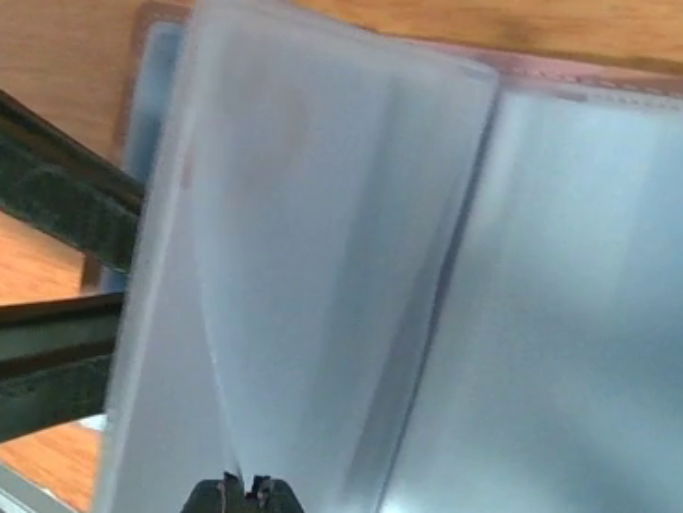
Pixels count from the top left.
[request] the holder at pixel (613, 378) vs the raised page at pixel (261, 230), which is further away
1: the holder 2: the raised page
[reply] 1
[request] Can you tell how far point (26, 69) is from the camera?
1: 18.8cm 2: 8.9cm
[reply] 1
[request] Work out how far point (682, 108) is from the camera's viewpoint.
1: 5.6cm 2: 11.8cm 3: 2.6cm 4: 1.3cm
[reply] 2
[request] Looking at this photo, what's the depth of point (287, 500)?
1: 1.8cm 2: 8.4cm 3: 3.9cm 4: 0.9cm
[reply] 2
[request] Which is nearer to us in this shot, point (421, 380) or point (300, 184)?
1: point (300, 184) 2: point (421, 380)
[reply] 1
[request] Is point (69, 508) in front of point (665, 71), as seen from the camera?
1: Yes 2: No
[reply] 2
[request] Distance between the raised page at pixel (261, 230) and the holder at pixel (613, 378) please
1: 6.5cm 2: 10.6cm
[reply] 1
